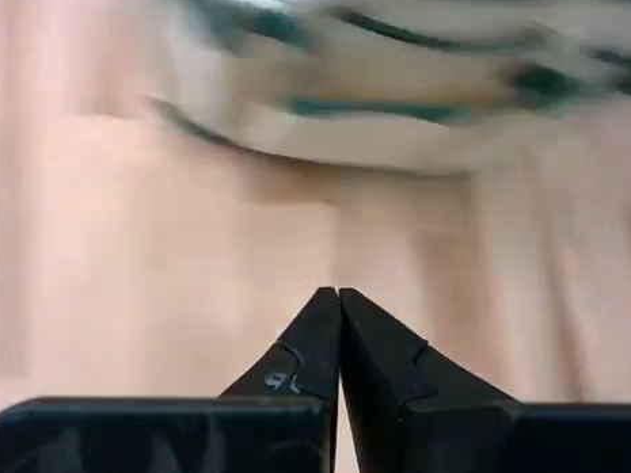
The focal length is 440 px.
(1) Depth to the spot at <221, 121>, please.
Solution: 21.1 centimeters
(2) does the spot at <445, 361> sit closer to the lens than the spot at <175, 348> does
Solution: yep
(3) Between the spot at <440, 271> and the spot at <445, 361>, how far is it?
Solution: 16.0 centimeters
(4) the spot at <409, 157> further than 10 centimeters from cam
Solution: yep
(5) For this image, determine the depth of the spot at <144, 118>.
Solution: 20.3 centimeters
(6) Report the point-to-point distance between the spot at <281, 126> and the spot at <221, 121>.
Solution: 2.9 centimeters
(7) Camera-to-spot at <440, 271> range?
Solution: 22.4 centimeters
